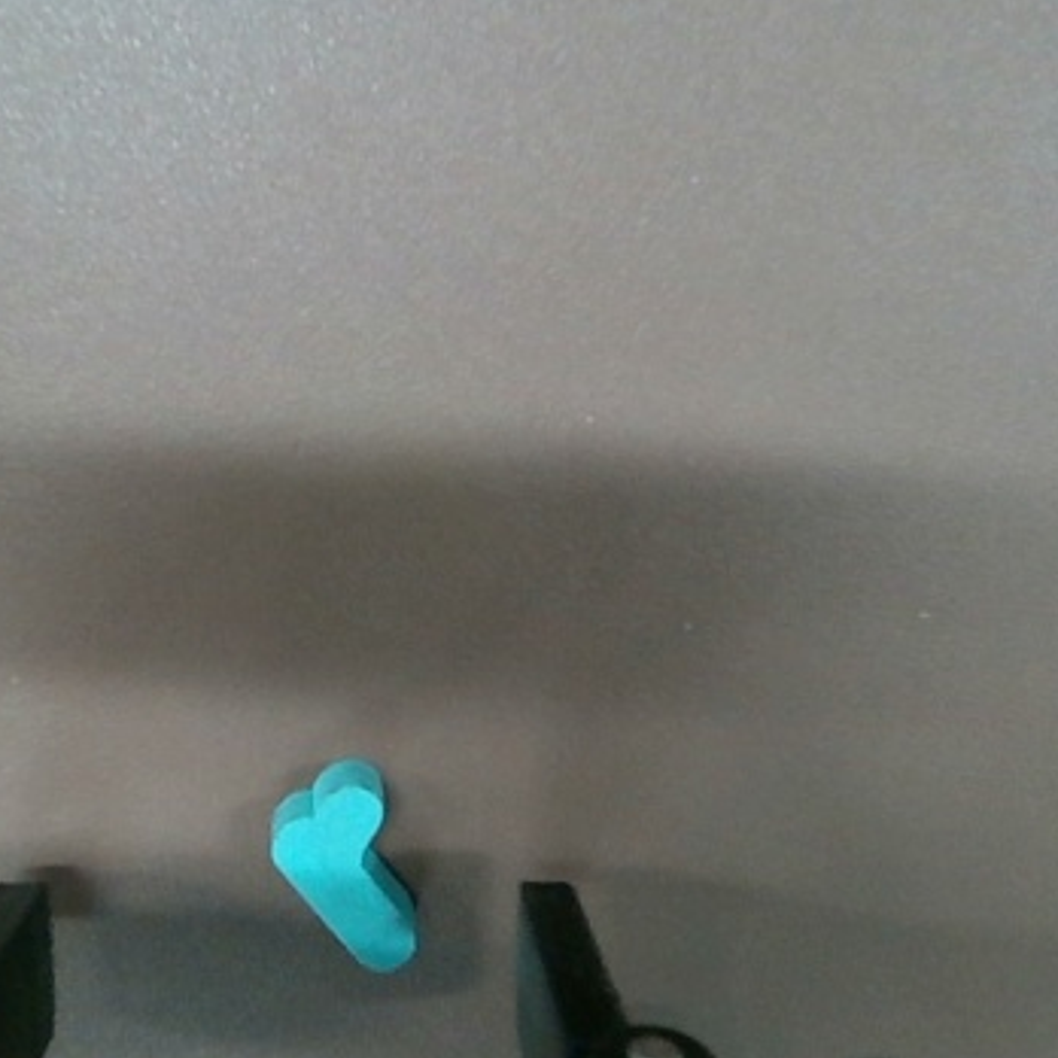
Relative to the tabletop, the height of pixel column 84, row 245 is 0.0 cm.
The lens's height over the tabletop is 14.7 cm.
